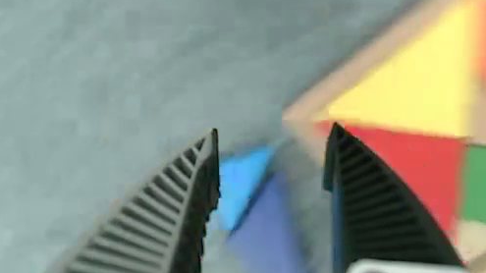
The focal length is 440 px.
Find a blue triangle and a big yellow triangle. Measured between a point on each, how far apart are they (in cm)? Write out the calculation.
Blue triangle: at (264, 241), depth ≈ 20.6 cm
Big yellow triangle: at (421, 90), depth ≈ 20.1 cm
Gap across the image ≈ 9.9 cm
Depth gap = 20.6 - 20.1 = 0.5 cm
Straight-line distance = √(gap across the image² + depth gap²) = √(9.9² + 0.5²) = 9.9 cm
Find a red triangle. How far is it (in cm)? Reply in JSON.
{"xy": [426, 161], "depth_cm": 20.0}
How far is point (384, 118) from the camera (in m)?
0.202
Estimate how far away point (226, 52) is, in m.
0.215
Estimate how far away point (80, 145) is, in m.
0.220
